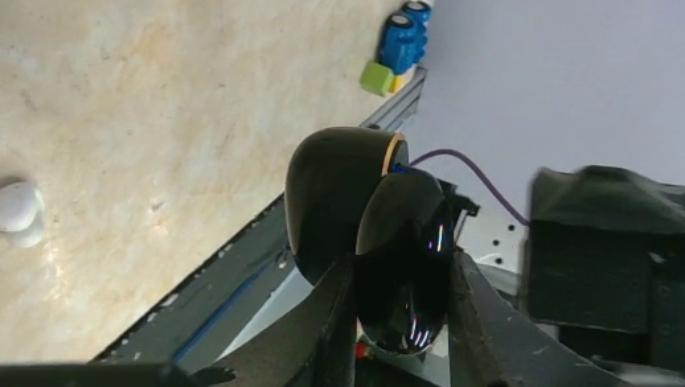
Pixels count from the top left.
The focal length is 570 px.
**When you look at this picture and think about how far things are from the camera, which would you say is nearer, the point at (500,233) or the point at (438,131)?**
The point at (500,233).

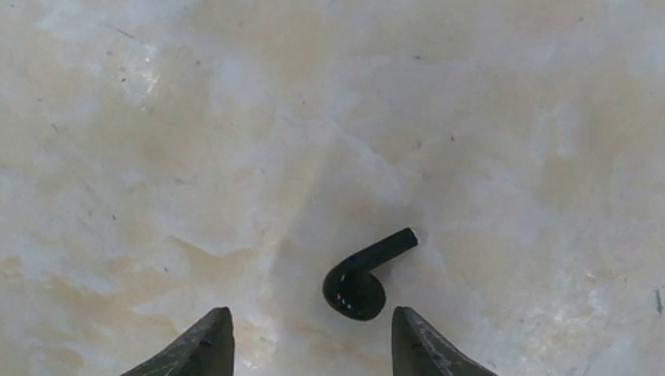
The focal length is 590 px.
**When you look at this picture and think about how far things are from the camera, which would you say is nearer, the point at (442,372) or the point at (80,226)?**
The point at (442,372).

